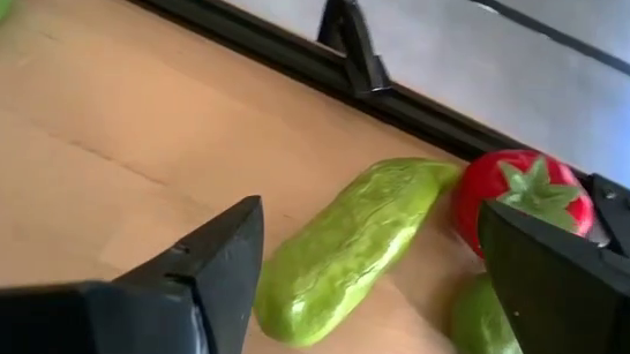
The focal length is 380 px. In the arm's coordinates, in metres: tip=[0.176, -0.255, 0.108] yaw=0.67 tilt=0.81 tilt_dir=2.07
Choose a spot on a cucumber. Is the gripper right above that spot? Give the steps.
Cucumber: at (350, 243)
Spot straight below the gripper: (335, 261)
Offset right in the picture ≈ 0.007 m
Offset up in the picture ≈ 0.009 m
Picture right, in the arm's axes = (cos(yaw), sin(yaw)) = (cos(0.67), sin(0.67)) = (0.784, 0.621)
Picture up, in the arm's axes = (-sin(yaw), cos(yaw)) = (-0.621, 0.784)
Move = offset right · picture right + offset up · picture up = 0.007 · (0.784, 0.621) + 0.009 · (-0.621, 0.784) = (0.000, 0.011) m
New position = tip + move = (0.176, -0.255) + (0.000, 0.011) = (0.176, -0.244) m
Length of the move = √(0.000² + 0.011²) = 0.011 m
Lined up (within 0.02 m)? 0.011 < 0.02, so yes
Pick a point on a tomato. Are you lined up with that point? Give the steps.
Tomato: at (523, 196)
Spot straight below the gripper: (335, 261)
Offset right in the picture ≈ 0.097 m
Offset up in the picture ≈ 0.033 m
Picture right, in the arm's axes = (cos(yaw), sin(yaw)) = (cos(0.67), sin(0.67)) = (0.784, 0.621)
Picture up, in the arm's axes = (-sin(yaw), cos(yaw)) = (-0.621, 0.784)
Move = offset right · picture right + offset up · picture up = 0.097 · (0.784, 0.621) + 0.033 · (-0.621, 0.784) = (0.056, 0.086) m
New position = tip + move = (0.176, -0.255) + (0.056, 0.086) = (0.232, -0.169) m
Length of the move = √(0.056² + 0.086²) = 0.103 m
Lined up (within 0.02 m)? 0.103 ≥ 0.02, so no
